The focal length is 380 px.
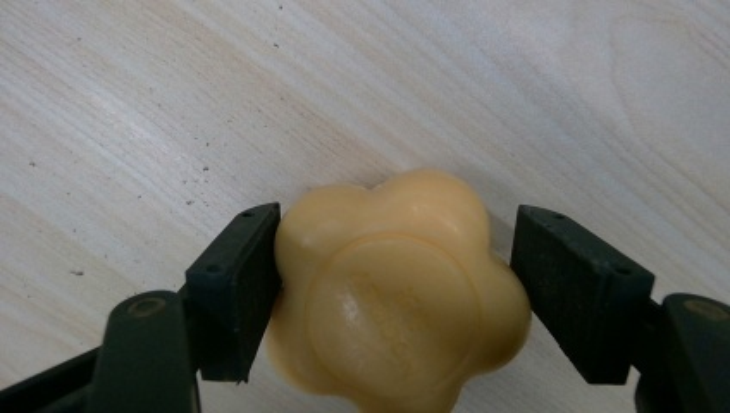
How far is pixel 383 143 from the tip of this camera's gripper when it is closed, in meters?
0.03

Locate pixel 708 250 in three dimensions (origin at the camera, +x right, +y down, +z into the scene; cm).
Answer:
(10.3, 1.3, 11.1)

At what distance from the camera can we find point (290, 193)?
11.4 centimetres

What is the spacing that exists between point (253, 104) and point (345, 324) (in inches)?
2.82

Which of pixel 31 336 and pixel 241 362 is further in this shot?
pixel 31 336

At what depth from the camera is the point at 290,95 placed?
110 mm

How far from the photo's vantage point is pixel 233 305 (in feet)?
0.21

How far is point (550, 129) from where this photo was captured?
109 mm

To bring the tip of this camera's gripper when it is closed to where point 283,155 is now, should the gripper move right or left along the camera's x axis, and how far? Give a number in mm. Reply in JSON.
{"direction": "left", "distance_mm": 33}

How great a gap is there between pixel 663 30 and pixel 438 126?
0.07 meters

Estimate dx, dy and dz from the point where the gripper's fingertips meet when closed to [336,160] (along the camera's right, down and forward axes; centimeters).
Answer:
(-1.7, -2.0, 0.0)

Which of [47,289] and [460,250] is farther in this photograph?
[47,289]

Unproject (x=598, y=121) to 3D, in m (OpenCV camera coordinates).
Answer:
(0.068, -0.025, 0.108)

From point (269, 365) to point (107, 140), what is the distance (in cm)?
8.7

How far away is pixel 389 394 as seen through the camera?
0.239 ft

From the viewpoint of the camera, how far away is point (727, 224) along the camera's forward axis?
110 millimetres

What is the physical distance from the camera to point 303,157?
113 mm

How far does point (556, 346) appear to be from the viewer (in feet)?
0.39

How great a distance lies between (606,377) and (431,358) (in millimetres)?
31

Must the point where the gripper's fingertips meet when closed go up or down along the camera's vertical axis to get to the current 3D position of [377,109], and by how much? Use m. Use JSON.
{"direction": "up", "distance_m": 0.035}

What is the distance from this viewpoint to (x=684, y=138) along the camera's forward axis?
0.352ft

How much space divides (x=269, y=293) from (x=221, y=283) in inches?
0.72

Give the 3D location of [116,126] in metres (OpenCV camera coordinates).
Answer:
(-0.076, -0.024, 0.113)

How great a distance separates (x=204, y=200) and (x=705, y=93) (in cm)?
14.9

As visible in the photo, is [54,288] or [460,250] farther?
[54,288]
